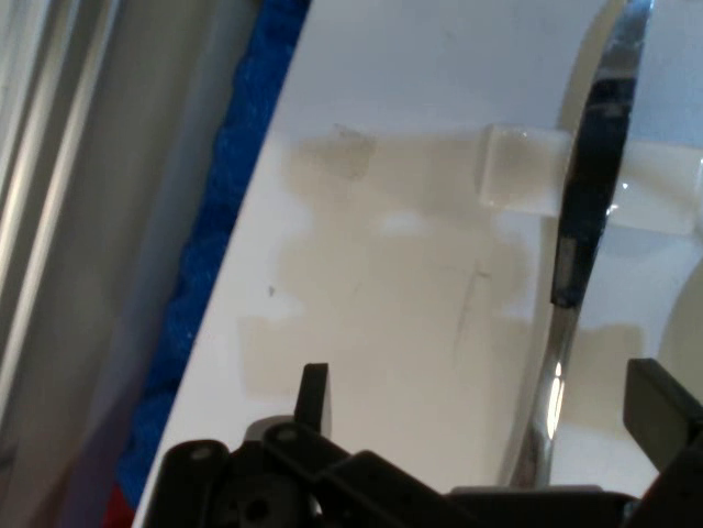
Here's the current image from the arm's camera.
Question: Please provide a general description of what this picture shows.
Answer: The picture shows a black gripper above a white surface on which a shiny metal utensil, wrapped in black around its middle, lies across a pale, glossy block, with blue material and a grey metallic structure to the left.

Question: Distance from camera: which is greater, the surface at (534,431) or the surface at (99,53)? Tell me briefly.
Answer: That would be the surface at (99,53).

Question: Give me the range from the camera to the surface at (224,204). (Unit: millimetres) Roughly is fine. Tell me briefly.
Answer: Maybe 536 mm.

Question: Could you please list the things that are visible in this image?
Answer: Visible are a black gripper, a white surface, a metal utensil with a black wrapping, a pale block, blue material and a grey metallic structure.

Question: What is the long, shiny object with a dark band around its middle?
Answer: It appears to be a metal utensil with a black wrapping.

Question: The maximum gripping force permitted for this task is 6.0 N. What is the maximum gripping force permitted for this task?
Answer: The maximum permitted gripping force is 6.0 N.

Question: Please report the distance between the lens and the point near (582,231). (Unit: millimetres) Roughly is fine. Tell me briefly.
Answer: It's about 240 mm away.

